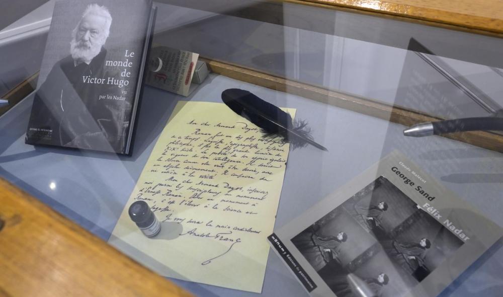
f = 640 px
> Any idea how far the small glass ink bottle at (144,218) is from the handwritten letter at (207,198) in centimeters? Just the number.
10
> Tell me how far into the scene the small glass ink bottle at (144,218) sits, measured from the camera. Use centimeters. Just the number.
89
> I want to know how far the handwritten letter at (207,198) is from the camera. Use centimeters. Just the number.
93
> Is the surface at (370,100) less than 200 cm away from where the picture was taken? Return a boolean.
true
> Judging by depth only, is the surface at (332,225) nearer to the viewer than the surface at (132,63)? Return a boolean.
true
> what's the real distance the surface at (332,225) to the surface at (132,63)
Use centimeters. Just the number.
43
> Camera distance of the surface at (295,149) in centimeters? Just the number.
97
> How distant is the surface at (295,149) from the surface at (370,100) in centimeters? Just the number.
14
